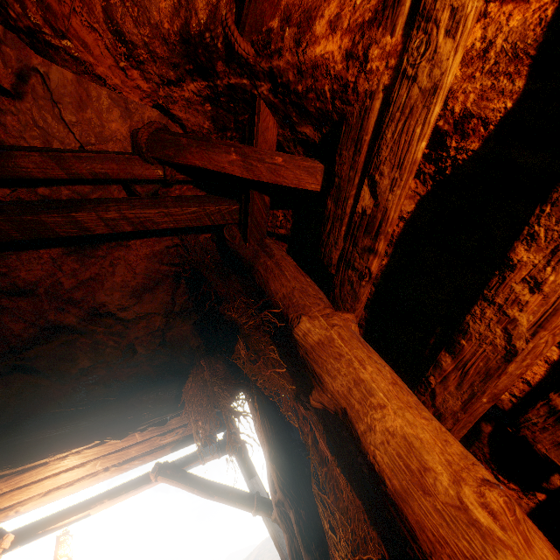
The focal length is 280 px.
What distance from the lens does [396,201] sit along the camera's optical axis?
126cm

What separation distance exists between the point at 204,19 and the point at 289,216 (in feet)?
4.26

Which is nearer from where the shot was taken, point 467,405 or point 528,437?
point 528,437

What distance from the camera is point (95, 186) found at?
2.03 meters

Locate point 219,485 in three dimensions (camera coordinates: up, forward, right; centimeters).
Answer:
(-338, 461, -100)

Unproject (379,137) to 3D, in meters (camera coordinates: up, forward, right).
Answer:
(0.65, 1.27, 0.45)

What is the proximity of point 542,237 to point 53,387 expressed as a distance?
3.83 meters

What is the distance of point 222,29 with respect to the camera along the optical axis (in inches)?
57.9

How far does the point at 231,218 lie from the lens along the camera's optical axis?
2.32 metres

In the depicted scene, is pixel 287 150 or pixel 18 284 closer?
pixel 287 150

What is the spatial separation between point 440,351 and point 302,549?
2.32 metres

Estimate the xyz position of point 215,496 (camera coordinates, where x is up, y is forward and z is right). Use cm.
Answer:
(-347, 449, -103)

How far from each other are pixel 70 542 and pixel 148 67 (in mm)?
6050

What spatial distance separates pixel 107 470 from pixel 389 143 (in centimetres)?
588

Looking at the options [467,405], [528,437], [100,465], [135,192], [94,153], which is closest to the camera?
[528,437]

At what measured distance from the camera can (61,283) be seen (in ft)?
7.72

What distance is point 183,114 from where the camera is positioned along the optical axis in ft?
6.31

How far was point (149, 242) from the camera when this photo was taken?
2.46 meters

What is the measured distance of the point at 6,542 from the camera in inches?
149

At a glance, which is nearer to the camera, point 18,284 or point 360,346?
point 360,346

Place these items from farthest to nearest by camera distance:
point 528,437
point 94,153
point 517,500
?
1. point 94,153
2. point 517,500
3. point 528,437

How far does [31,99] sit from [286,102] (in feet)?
4.94

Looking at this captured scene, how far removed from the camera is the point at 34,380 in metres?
2.67
